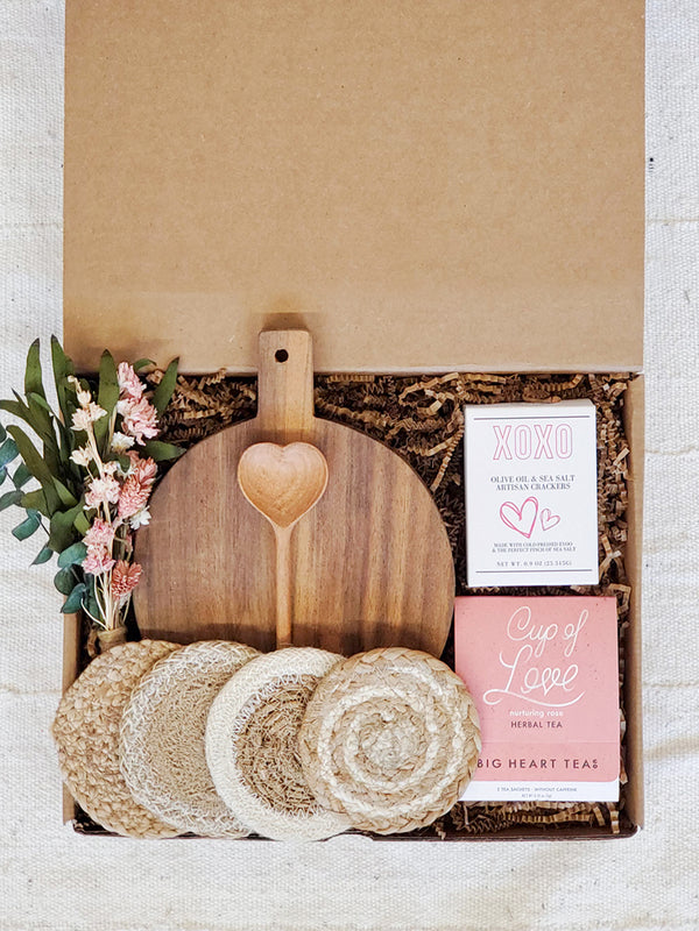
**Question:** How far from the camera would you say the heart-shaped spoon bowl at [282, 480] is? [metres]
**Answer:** Roughly 0.662 m.

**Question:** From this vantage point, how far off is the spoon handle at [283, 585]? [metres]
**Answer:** Roughly 0.666 m.

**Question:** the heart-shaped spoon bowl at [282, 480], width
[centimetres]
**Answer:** Roughly 4.8 cm.

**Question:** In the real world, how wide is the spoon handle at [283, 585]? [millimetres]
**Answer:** Roughly 8 mm.

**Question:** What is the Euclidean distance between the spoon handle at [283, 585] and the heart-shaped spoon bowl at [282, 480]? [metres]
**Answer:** Roughly 0.058 m.

